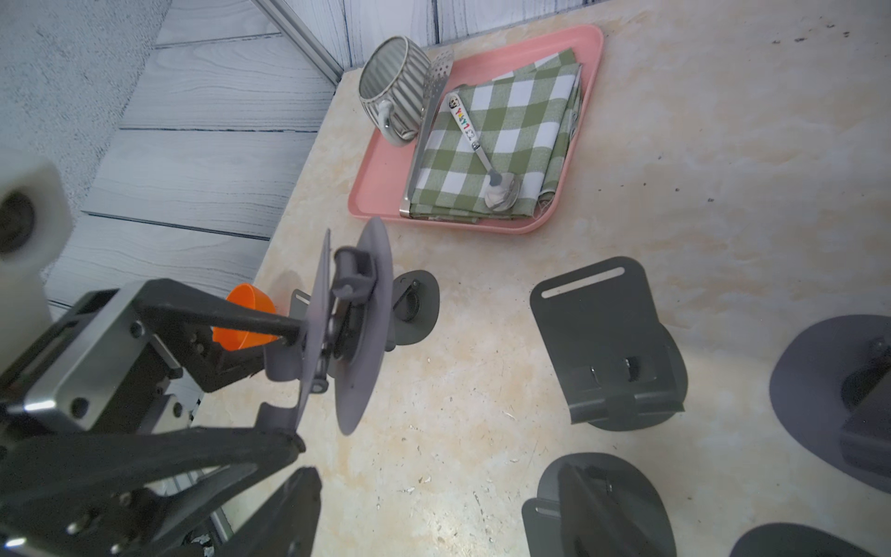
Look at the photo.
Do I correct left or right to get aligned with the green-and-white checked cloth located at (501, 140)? right
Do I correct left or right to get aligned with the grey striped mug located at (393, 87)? left
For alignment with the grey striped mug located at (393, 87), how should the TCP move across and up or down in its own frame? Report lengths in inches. left 2.2 in and up 5.0 in
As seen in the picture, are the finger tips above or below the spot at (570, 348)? below
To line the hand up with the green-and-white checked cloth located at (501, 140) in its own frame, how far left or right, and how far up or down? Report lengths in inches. right 2.5 in and up 3.0 in
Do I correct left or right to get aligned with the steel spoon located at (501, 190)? right
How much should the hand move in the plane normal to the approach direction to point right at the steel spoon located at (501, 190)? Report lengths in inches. right 2.3 in and up 1.5 in
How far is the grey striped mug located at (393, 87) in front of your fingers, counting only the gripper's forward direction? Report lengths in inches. 14.1 in
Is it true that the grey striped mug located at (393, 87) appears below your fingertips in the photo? no
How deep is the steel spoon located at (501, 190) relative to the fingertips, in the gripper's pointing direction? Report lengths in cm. 25.1 cm
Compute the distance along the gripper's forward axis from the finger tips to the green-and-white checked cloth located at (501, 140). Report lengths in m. 0.308 m
